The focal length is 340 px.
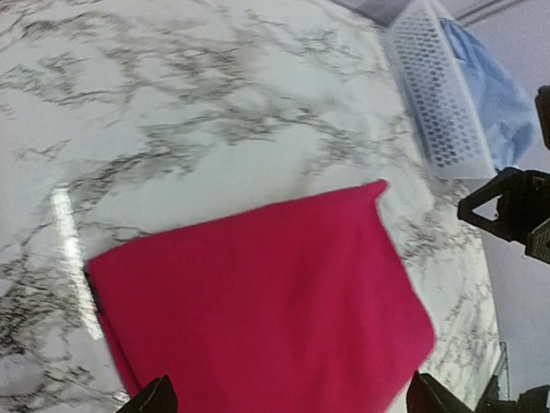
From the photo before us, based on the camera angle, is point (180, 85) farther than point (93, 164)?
Yes

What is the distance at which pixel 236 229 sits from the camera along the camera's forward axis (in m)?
0.232

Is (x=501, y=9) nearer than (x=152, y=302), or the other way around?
(x=152, y=302)

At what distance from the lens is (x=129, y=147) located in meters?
0.206

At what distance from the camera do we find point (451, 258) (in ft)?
1.542

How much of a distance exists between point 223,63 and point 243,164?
0.094 m

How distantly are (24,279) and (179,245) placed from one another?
0.320 ft

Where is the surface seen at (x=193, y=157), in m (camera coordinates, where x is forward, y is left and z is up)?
(0.235, 0.058, 0.035)

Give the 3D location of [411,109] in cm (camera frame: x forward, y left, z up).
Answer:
(49.9, -21.7, 15.7)

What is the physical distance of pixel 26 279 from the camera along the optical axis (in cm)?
14.8

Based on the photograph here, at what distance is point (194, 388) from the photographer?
0.586 ft

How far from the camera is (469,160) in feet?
1.376

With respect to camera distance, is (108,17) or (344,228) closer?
(108,17)

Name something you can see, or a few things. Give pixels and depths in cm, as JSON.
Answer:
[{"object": "T-shirt", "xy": [262, 315], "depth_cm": 22.3}, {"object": "light blue shirt", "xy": [498, 94], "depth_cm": 44.0}]

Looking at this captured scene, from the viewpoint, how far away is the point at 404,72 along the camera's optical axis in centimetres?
49.7

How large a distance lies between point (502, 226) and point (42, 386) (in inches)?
14.15

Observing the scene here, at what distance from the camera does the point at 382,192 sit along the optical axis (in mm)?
370

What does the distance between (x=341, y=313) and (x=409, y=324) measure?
10.4 centimetres
